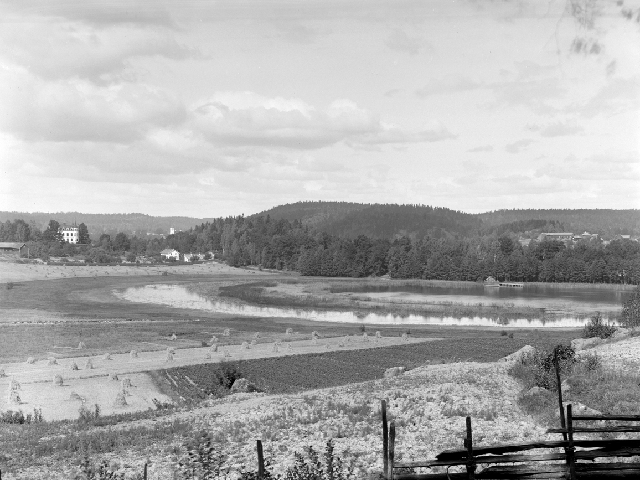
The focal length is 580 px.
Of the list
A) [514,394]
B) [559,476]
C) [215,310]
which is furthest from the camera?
[215,310]

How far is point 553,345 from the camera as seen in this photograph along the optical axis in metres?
34.9

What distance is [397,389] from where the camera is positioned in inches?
845

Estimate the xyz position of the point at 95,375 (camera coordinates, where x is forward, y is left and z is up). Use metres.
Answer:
(30.14, 11.66, -7.02)

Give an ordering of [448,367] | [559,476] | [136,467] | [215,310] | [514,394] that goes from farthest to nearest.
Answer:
[215,310]
[448,367]
[514,394]
[136,467]
[559,476]

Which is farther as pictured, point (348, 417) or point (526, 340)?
point (526, 340)

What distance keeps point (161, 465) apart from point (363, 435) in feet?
17.1

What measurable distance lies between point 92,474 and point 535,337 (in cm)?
4458

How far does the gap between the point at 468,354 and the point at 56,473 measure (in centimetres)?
2865

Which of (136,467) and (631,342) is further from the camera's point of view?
(631,342)

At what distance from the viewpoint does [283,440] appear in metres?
15.5

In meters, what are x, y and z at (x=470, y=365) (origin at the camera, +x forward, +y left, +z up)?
(26.63, -6.92, -5.77)

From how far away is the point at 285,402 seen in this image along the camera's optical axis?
20.9m

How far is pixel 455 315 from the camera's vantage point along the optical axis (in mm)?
74576

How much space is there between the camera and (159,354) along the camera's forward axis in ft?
124

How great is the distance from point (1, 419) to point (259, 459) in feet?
50.5

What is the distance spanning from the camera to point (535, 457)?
876 cm

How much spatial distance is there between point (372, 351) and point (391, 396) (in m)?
20.0

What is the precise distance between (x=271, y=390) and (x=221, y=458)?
17.5 m

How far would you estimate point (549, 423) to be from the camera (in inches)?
614

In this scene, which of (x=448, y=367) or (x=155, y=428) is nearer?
(x=155, y=428)

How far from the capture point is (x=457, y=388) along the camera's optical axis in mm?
20190

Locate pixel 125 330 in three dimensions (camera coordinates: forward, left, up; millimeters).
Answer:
(51638, 17259, -8091)
